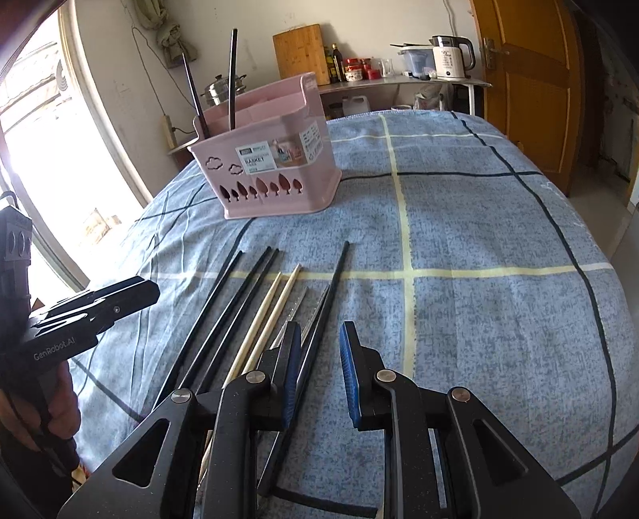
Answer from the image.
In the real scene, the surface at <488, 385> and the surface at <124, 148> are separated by 159 cm, point to point.
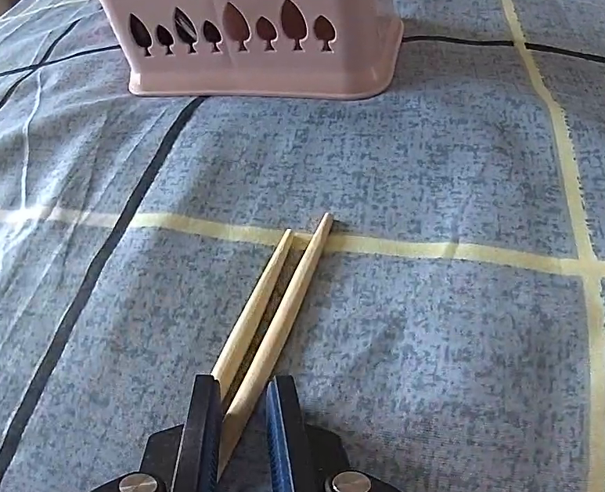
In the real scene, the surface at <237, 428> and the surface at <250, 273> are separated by 5 cm, point to point.
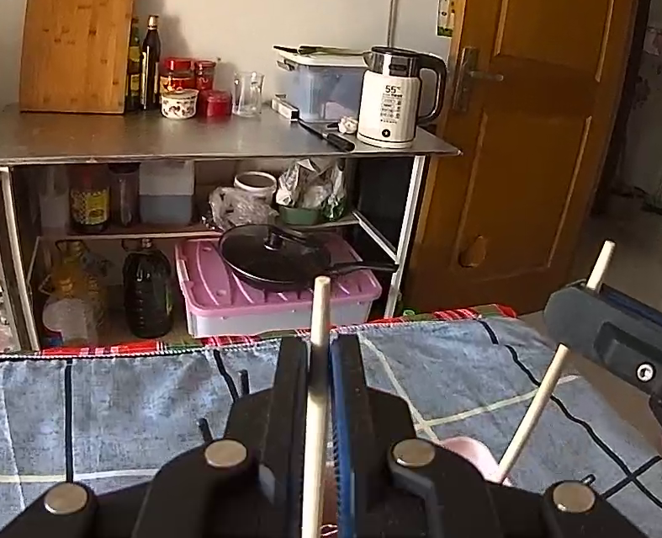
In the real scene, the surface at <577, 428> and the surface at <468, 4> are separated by 115 cm, point to point.
